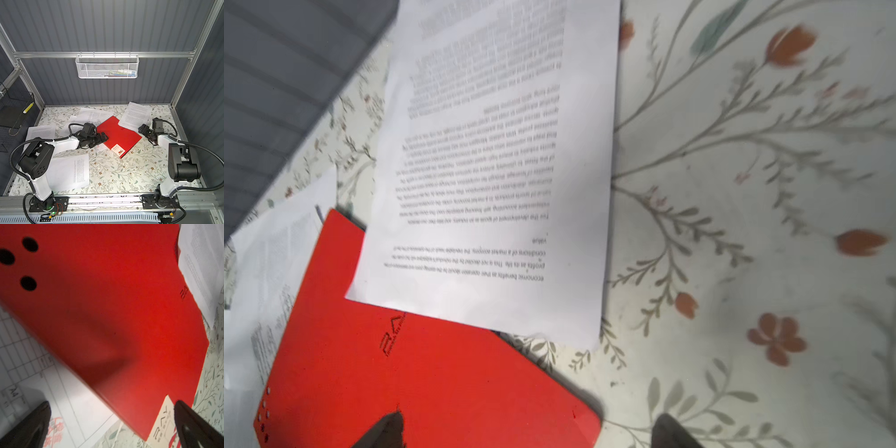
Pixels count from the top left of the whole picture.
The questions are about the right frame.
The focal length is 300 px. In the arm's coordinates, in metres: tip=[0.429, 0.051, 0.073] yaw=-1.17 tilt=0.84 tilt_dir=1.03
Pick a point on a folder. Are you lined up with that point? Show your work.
Folder: pixel (415, 415)
Going straight down, the gripper lands at: (594, 391)
Error right in the picture ≈ -0.126 m
Error up in the picture ≈ -0.027 m
Picture right, in the arm's axes = (cos(yaw), sin(yaw)) = (cos(-1.17), sin(-1.17)) = (0.390, -0.921)
Picture up, in the arm's axes = (-sin(yaw), cos(yaw)) = (0.921, 0.390)
Move = error right × picture right + error up × picture up = -0.126 × (0.390, -0.921) + (-0.027) × (0.921, 0.390) = (-0.074, 0.106) m
Target = tip + move = (0.429, 0.051) + (-0.074, 0.106) = (0.355, 0.157) m
Length of the move = √((-0.074)² + 0.106²) = 0.129 m
Lined up (within 0.02 m)? 0.129 ≥ 0.02, so no
